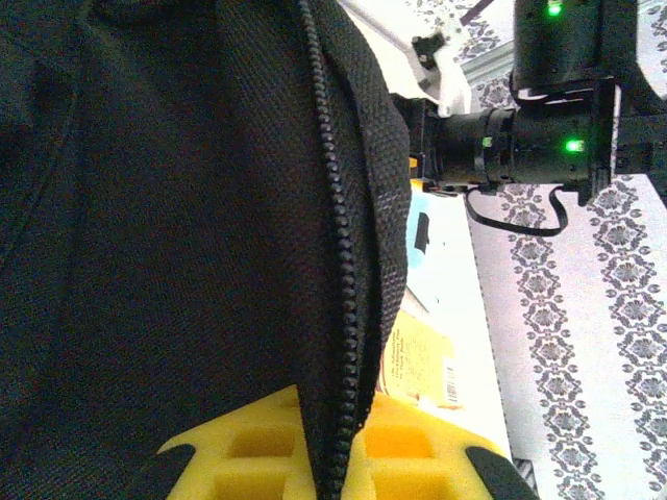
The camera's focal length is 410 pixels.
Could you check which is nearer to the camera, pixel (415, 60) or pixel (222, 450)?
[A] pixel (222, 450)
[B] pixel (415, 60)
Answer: [A]
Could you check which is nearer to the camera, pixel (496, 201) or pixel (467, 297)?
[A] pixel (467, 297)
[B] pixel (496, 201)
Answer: [A]
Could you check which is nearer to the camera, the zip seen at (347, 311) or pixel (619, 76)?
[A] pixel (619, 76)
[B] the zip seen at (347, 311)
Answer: [B]
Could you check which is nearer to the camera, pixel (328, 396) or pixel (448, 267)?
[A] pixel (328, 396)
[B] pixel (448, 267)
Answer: [A]
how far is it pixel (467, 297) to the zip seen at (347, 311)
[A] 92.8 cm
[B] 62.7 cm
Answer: [B]
